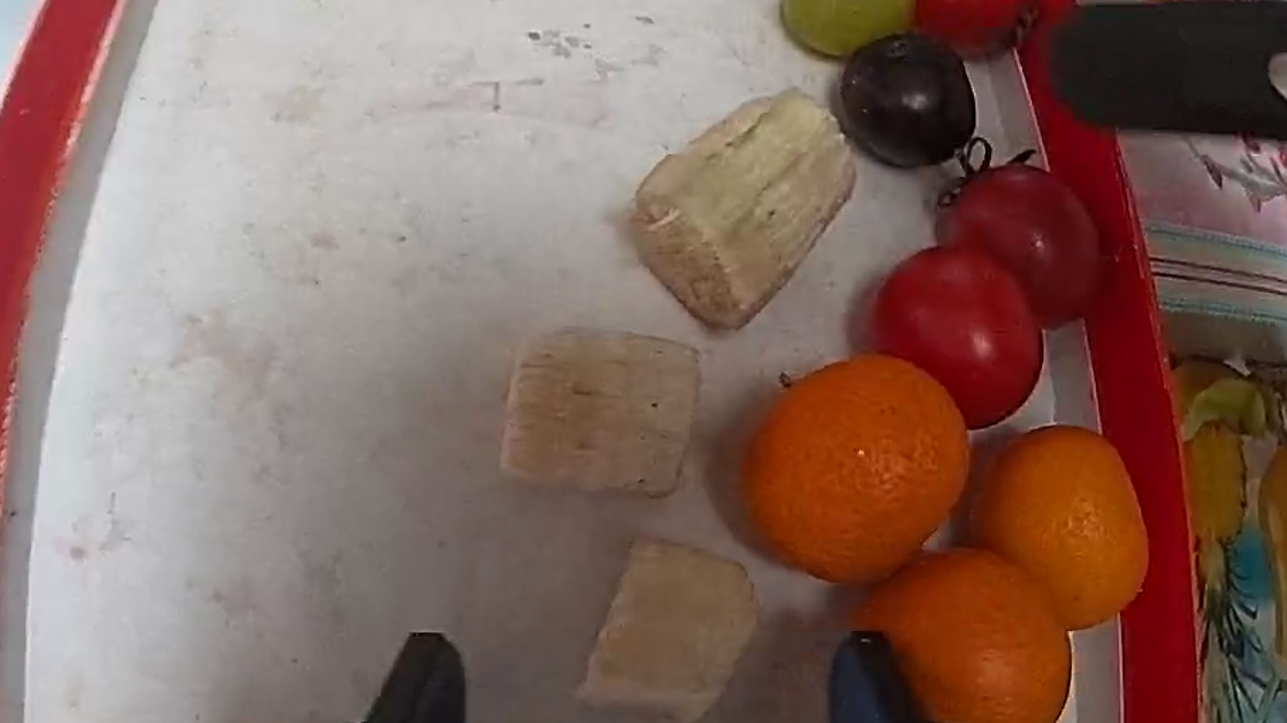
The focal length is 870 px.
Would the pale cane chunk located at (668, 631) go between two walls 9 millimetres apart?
nope
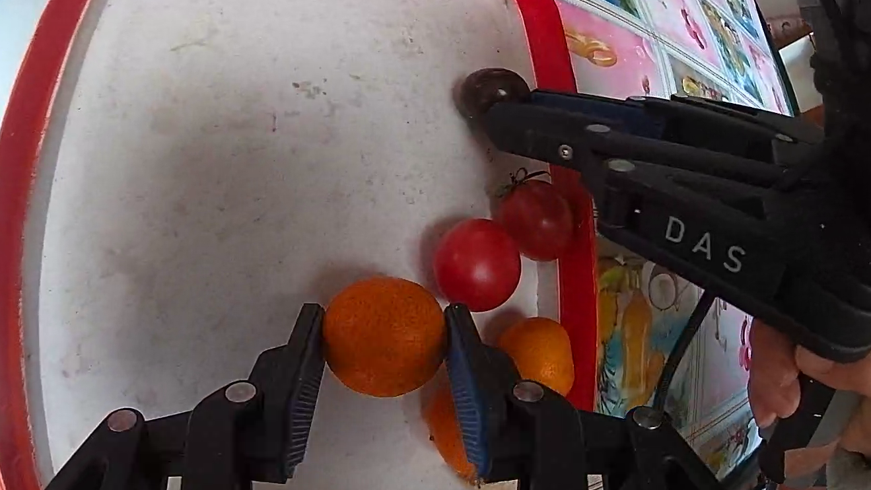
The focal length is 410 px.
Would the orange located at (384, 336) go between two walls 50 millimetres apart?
yep
